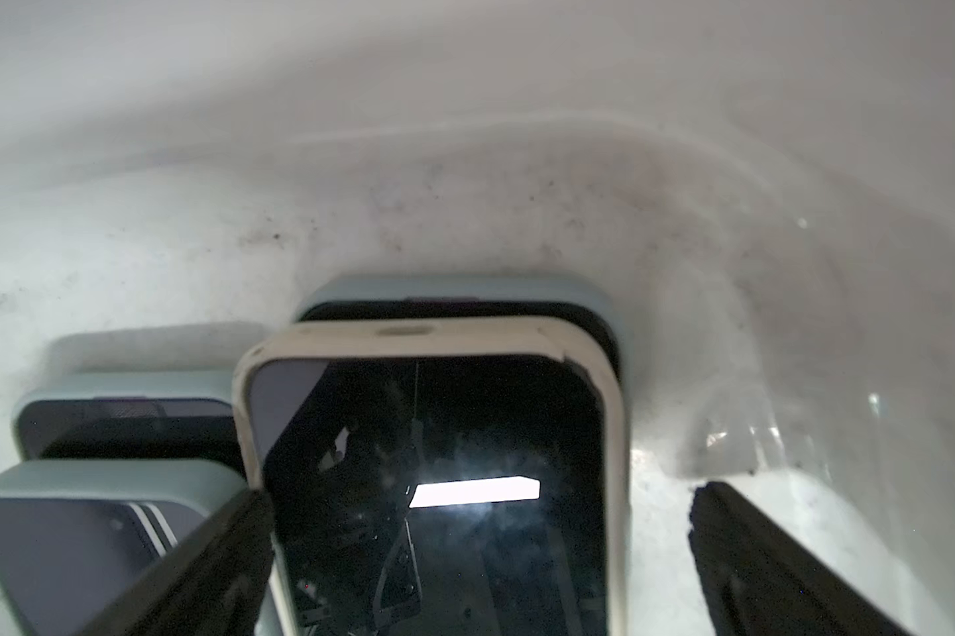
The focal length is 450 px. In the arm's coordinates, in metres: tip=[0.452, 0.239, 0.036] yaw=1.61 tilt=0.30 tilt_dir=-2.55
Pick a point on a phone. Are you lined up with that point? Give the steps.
Phone: at (421, 550)
Spot straight below the gripper: (481, 513)
Error right in the picture ≈ -0.012 m
Error up in the picture ≈ -0.009 m
Picture right, in the arm's axes = (cos(yaw), sin(yaw)) = (cos(1.61), sin(1.61)) = (-0.039, 0.999)
Picture up, in the arm's axes = (-sin(yaw), cos(yaw)) = (-0.999, -0.039)
Move = error right · picture right + error up · picture up = -0.012 · (-0.039, 0.999) + (-0.009) · (-0.999, -0.039) = (0.009, -0.012) m
Target = tip + move = (0.452, 0.239) + (0.009, -0.012) = (0.461, 0.227) m
Length of the move = √(0.009² + (-0.012)²) = 0.015 m
Lined up (within 0.02 m)? 0.015 < 0.02, so yes
